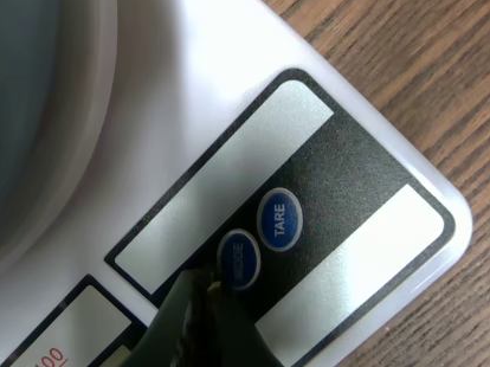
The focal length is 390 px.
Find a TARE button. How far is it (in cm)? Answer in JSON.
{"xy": [279, 212], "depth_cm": 9.4}
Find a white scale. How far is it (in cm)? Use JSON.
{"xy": [239, 120], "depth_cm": 9.2}
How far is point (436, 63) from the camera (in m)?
0.103
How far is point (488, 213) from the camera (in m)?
0.102
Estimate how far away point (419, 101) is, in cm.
10.4
